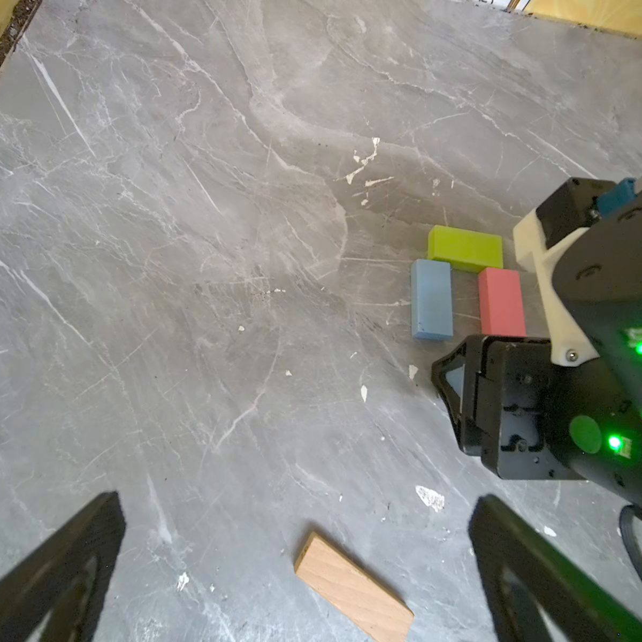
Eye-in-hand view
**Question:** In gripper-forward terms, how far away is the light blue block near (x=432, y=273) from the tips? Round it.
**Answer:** 8 inches

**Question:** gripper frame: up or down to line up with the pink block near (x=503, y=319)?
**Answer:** down

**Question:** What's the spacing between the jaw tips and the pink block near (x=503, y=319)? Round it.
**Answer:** 10 inches

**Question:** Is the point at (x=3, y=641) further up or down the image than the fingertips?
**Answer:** down

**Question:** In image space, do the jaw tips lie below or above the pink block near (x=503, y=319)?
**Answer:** below

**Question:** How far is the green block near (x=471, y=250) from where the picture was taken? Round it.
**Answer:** 12 inches

